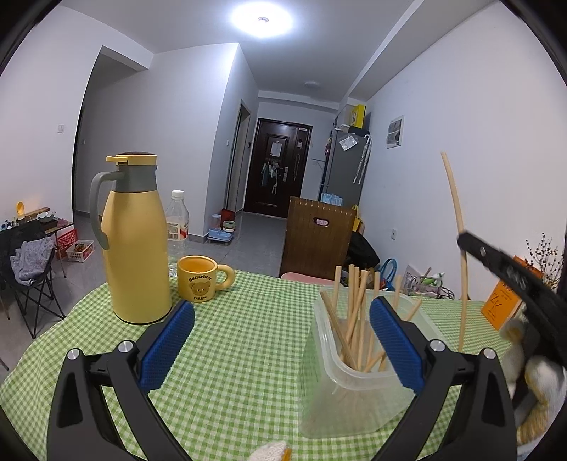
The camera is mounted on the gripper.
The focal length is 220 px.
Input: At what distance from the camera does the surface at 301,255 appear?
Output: About 128.0 centimeters.
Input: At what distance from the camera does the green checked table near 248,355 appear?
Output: About 35.0 centimeters.
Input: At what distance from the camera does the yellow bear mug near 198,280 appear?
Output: About 44.9 centimeters.
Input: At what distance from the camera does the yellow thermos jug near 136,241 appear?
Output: About 30.5 centimeters.
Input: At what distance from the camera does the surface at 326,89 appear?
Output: About 317.3 centimeters.
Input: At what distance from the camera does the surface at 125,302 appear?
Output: About 32.0 centimeters.
